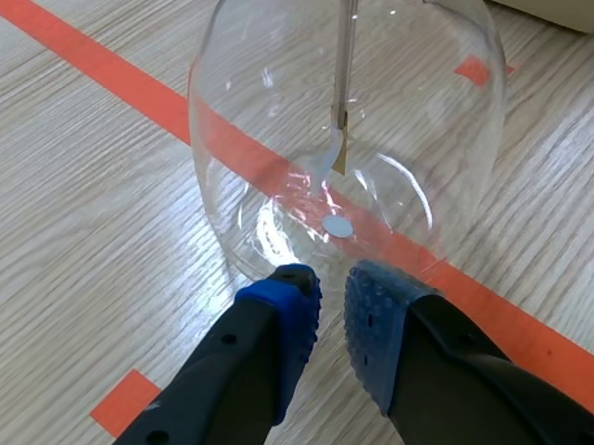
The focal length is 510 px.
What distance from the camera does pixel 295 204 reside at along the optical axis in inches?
7.49

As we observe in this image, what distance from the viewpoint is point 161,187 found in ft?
0.698

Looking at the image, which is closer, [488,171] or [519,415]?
[519,415]

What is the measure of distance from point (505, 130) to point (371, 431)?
0.144 meters

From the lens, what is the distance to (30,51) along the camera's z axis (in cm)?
27.3

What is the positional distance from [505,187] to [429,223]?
0.039 metres

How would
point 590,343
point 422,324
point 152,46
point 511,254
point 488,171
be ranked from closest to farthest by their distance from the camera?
point 422,324 → point 590,343 → point 511,254 → point 488,171 → point 152,46

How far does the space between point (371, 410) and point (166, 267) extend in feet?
0.294

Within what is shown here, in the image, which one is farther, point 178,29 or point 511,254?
point 178,29

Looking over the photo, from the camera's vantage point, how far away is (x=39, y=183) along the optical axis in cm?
21.7

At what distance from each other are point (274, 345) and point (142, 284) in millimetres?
101

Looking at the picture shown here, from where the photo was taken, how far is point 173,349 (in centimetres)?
16.9

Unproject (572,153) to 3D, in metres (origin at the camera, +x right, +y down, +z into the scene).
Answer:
(0.115, -0.028, 0.215)

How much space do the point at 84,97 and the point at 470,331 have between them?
0.728 feet

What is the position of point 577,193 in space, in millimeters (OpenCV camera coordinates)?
(111, -11, 202)

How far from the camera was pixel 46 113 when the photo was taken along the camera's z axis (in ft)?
0.798

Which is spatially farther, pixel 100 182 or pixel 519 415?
pixel 100 182

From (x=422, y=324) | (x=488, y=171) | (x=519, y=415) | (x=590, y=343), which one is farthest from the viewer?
(x=488, y=171)

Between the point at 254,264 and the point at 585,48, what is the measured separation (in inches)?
7.73

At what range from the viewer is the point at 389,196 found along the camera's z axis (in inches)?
7.64

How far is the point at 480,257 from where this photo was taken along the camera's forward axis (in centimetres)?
18.7

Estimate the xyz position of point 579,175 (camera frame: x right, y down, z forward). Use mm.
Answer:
(114, -19, 208)

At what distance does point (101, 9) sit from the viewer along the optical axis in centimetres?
29.3
